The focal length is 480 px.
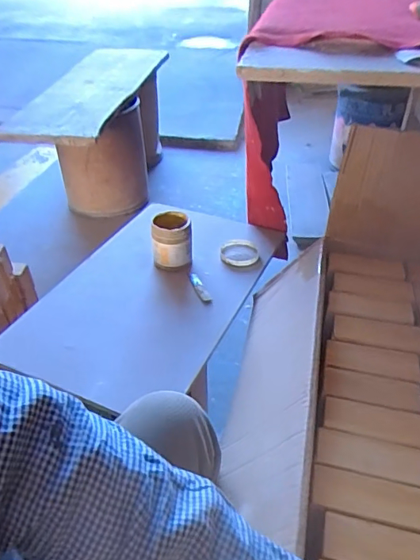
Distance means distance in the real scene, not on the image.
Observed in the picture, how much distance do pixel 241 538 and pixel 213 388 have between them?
36.83 inches

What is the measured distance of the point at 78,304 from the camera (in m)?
0.94

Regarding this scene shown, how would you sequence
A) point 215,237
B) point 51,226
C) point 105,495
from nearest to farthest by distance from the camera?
point 105,495 < point 215,237 < point 51,226

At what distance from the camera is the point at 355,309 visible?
73.6cm

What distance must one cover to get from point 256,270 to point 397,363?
41.4cm

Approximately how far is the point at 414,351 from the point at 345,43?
513 millimetres

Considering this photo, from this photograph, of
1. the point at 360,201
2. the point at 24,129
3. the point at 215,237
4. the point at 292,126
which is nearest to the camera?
the point at 360,201

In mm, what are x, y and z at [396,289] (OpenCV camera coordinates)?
(298, 16, 767)

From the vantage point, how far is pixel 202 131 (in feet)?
8.10

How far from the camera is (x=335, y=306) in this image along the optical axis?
73.9 centimetres

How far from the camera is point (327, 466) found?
1.774ft

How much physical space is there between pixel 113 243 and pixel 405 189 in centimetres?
62.6

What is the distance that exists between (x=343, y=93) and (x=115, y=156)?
0.93 m

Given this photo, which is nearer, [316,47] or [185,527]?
[185,527]

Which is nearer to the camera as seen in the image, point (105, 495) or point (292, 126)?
point (105, 495)

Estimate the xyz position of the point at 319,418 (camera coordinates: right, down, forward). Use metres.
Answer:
(0.138, 0.174, 0.596)

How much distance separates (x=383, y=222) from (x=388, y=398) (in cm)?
32.3

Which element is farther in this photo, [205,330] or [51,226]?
[51,226]

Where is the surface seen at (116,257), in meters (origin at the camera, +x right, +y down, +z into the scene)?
(-0.206, -0.050, 1.053)

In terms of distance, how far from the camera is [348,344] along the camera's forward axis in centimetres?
68.7

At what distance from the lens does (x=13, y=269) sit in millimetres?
1147

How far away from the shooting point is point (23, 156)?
239.7 centimetres

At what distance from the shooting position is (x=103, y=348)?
0.86m
